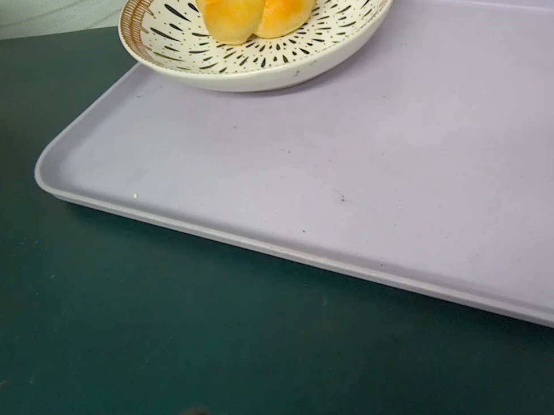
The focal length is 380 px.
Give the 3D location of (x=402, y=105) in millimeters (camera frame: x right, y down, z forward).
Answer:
(92, -70, 267)

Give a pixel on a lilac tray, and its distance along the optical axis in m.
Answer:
(480, 168), 0.216 m

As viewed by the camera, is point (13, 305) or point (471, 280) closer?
point (471, 280)

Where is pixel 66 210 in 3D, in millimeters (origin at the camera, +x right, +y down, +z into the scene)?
(-125, 2, 285)

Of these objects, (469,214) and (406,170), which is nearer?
(469,214)

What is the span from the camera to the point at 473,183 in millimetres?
211

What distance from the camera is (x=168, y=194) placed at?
26.6cm

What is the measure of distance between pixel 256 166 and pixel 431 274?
13.3 centimetres

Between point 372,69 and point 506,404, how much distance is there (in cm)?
24.2

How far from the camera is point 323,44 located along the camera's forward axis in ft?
1.001

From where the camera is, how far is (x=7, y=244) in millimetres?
278

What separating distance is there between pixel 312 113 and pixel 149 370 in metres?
0.181

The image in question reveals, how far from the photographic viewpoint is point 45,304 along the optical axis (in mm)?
241

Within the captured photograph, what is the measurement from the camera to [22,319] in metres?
0.239

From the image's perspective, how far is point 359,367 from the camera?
170mm

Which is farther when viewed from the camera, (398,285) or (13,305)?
(13,305)

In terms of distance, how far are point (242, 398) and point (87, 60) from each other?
1.106ft

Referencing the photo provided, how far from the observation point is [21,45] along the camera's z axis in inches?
17.58
